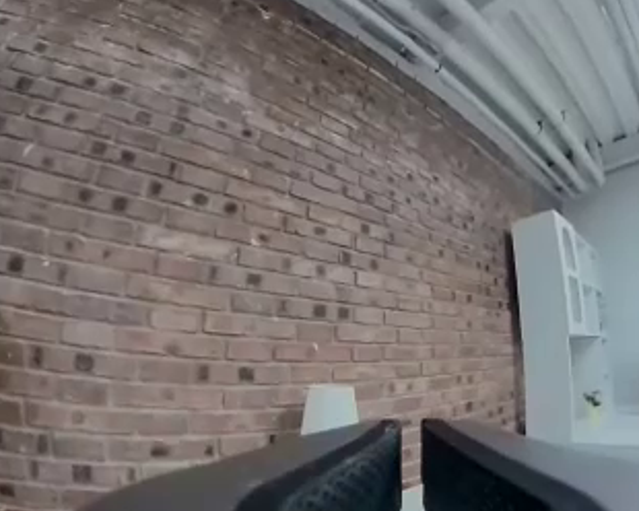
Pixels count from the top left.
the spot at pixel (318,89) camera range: 107.1 centimeters
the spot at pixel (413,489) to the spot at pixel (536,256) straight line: 120.1 centimeters
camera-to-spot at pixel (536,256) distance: 128.7 centimeters
